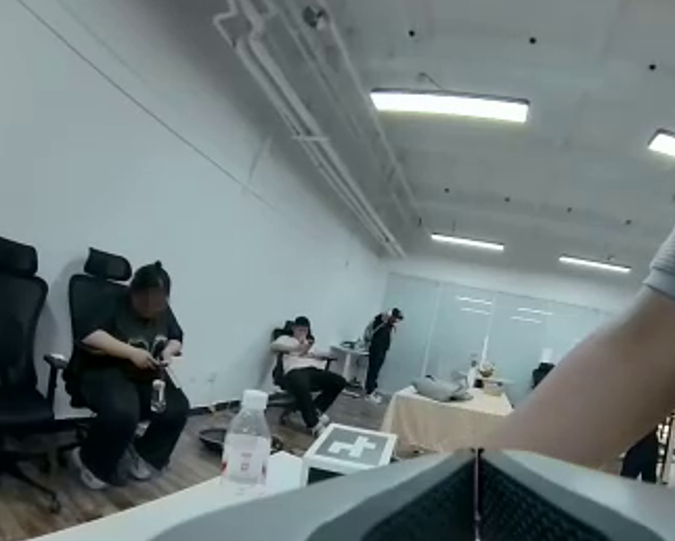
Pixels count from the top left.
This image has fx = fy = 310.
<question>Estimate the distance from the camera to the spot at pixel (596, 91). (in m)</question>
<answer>About 2.01 m</answer>
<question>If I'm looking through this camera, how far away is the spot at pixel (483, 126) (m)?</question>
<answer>About 3.22 m</answer>
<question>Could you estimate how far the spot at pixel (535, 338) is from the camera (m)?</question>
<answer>About 4.53 m</answer>
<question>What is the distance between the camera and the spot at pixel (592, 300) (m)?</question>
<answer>About 4.20 m</answer>
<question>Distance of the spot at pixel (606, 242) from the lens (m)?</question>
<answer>About 4.21 m</answer>
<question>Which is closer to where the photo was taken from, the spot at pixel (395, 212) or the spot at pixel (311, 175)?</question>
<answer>The spot at pixel (311, 175)</answer>
